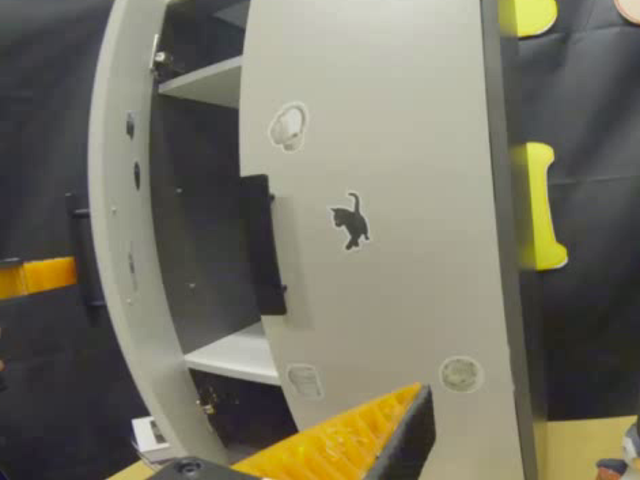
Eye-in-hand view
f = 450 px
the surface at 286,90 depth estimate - 0.45 m
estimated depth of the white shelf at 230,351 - 0.69 m
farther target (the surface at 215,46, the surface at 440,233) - The surface at 215,46
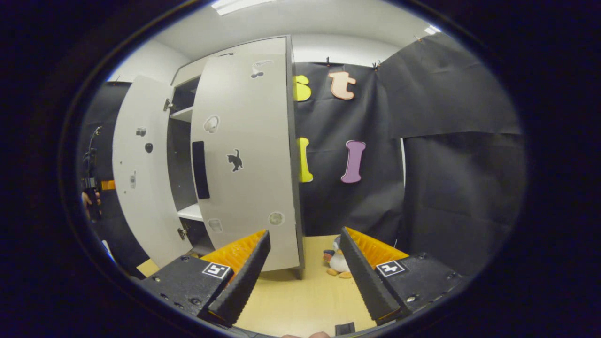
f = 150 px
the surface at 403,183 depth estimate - 0.90 m
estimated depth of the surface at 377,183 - 0.95 m
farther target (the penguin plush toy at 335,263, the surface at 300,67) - The surface at 300,67
